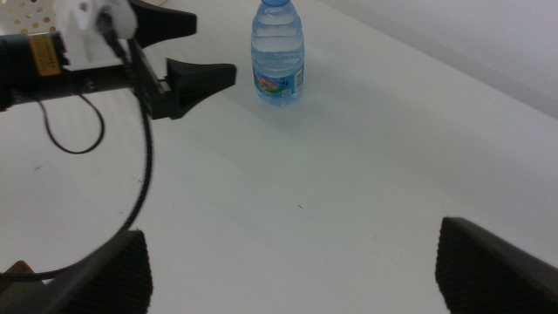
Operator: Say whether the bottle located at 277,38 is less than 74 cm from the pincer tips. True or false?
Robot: true
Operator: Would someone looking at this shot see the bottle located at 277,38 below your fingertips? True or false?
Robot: false
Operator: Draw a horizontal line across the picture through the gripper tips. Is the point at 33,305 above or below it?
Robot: below
